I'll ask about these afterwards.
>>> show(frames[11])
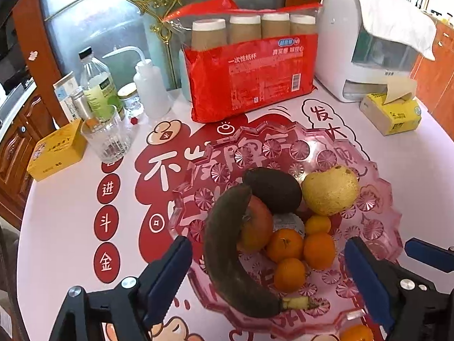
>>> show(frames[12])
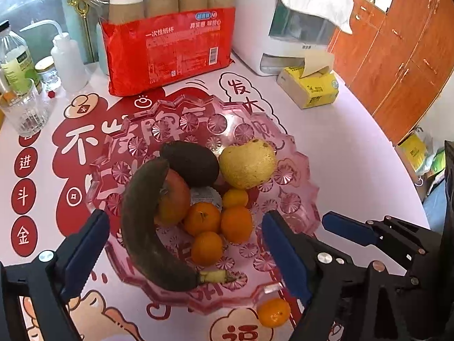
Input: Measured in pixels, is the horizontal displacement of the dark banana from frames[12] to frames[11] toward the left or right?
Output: right
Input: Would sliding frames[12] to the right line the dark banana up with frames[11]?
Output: yes
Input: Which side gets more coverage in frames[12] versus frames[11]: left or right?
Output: right
